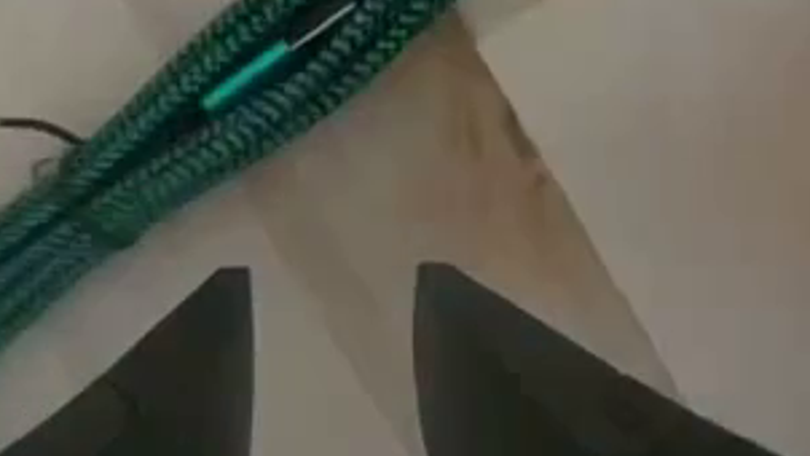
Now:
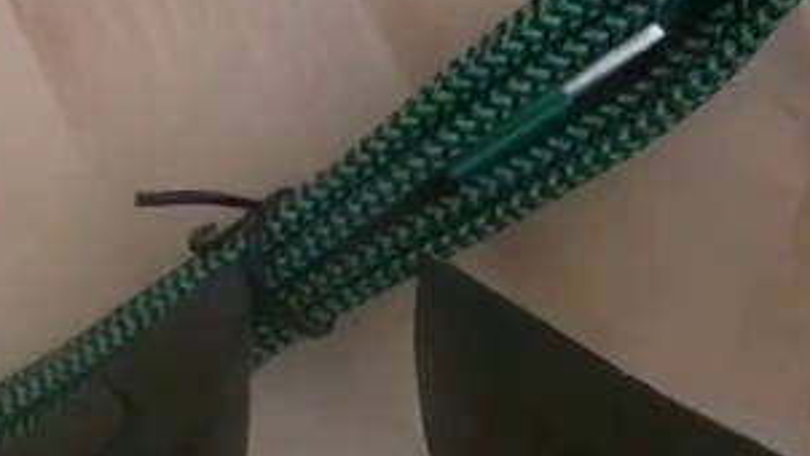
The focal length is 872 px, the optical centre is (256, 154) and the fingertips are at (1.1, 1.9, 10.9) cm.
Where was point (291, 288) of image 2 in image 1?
[104, 209]
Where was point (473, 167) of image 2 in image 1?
[222, 103]
